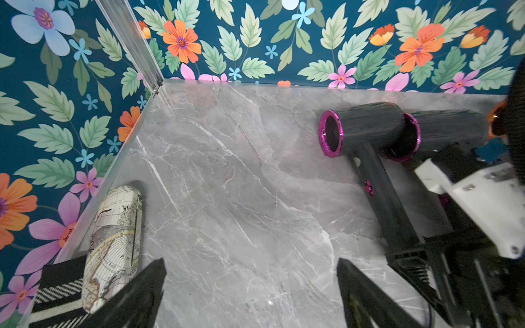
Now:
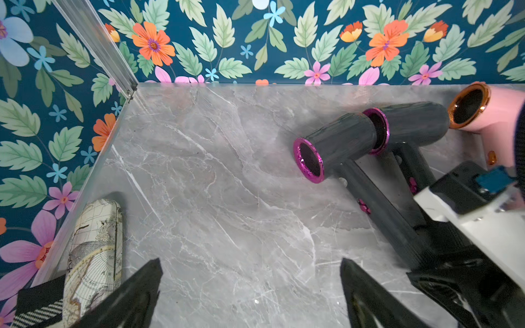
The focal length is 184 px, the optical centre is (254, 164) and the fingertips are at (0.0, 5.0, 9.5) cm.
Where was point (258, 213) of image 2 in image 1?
[276, 213]
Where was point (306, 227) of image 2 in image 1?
[325, 231]
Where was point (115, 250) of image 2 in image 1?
[134, 236]
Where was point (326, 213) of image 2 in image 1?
[347, 219]
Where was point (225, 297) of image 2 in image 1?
[238, 295]
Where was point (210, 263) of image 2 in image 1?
[225, 258]
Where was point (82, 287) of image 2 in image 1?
[102, 269]
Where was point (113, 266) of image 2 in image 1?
[131, 251]
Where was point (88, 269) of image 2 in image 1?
[108, 252]
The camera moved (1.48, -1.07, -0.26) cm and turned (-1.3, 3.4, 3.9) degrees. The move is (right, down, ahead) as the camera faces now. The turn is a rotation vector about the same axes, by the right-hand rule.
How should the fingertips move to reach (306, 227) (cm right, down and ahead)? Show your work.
Match in image 1: (325, 231)
Lens distortion: small
With the camera's turn undone = (325, 231) rotated by (1.3, -3.4, -3.9) degrees = (316, 220)
Shift in x = 316 − 306 = 10 px
Pixels from centre = 316 − 254 = 62 px
Depth = (focal length × move right − pixels from centre × move ahead) / shift = (184 × 1.48 − 62 × (-0.26)) / 10 = (272.32 − (-16.12)) / 10 = 288.44 / 10 = 28.8 cm
Right of the camera ≈ 8.3 cm
Down from the camera ≈ 9.2 cm
Offset = (right, down, depth) − fingertips = (8.3, 9.2, 28.8) − (0.0, 5.0, 9.5) = (8.3, 4.2, 19.3) cm
Between the fingers? no
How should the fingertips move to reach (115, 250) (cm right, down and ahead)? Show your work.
Match in image 1: (134, 236)
Lens distortion: small
With the camera's turn undone = (134, 236) rotated by (1.3, -3.4, -3.9) degrees = (124, 243)
Shift in x = 124 − 115 = 9 px, too small to triangulate
Estimated depth ≈ 26.1 cm
Right of the camera ≈ -19.6 cm
Down from the camera ≈ 11.4 cm
Offset = (right, down, depth) − fingertips = (-19.6, 11.4, 26.1) − (0.0, 5.0, 9.5) = (-19.6, 6.4, 16.6) cm
Between the fingers? no
